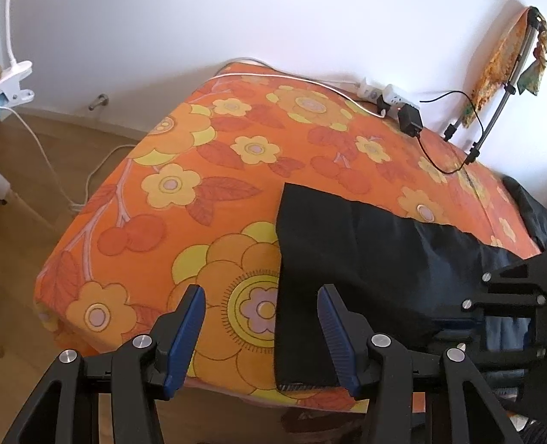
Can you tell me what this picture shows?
A dark cloth lies on a table with a bright floral covering, with gripper fingers in the foreground, part of another black mechanical device at the right, and cables and a power strip near the wall.
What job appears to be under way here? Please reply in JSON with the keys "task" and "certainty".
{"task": "handling or folding a dark piece of cloth on a table", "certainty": "medium"}
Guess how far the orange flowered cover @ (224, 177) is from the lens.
around 11.2 inches
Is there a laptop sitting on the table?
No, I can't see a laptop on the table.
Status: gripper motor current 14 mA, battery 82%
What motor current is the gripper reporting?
The gripper motor current is reported as 14 mA.
